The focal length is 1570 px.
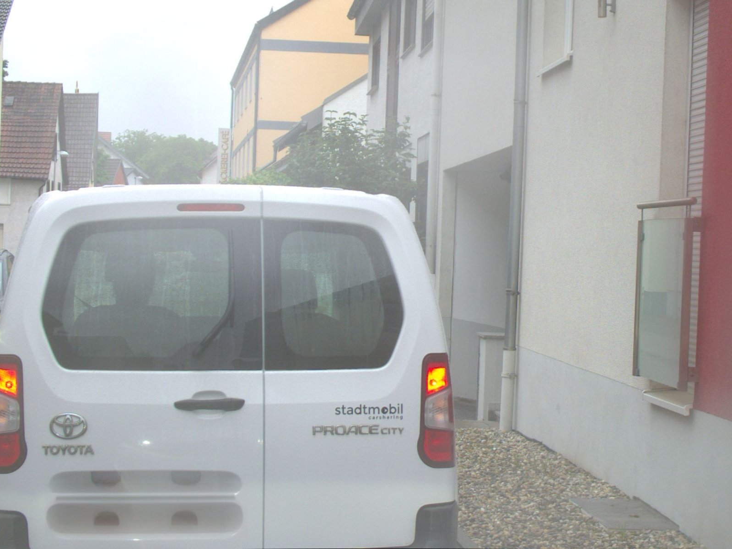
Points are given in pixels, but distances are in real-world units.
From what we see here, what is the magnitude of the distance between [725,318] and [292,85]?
46.6 meters

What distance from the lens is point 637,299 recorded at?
10162 millimetres

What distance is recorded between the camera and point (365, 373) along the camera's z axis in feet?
18.3

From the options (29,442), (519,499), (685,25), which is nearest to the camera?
(29,442)

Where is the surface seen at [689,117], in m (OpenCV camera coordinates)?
(1.94, -0.93, 9.37)

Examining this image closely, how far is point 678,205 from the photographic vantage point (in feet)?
30.7

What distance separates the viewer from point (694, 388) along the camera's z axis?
8413 mm

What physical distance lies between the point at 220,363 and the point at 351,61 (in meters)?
49.4

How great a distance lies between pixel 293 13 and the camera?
54.1 meters

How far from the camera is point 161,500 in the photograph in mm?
5466

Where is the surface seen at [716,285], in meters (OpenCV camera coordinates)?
(1.87, 0.06, 8.38)

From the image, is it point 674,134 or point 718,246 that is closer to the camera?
point 718,246

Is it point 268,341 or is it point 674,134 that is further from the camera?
point 674,134

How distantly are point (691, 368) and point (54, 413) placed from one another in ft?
13.4

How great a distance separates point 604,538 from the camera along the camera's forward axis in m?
8.72

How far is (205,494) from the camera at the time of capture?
17.9 feet

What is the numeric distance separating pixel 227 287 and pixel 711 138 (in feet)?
14.8

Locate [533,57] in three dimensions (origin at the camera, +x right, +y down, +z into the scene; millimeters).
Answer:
(1470, -1896, 13778)

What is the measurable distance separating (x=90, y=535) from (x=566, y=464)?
21.8 feet

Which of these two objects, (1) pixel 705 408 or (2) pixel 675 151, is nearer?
(1) pixel 705 408

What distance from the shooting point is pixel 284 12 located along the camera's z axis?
54171 millimetres

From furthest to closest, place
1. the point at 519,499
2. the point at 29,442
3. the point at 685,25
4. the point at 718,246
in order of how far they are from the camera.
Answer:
the point at 519,499, the point at 685,25, the point at 718,246, the point at 29,442

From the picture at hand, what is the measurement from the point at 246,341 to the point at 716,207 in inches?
148
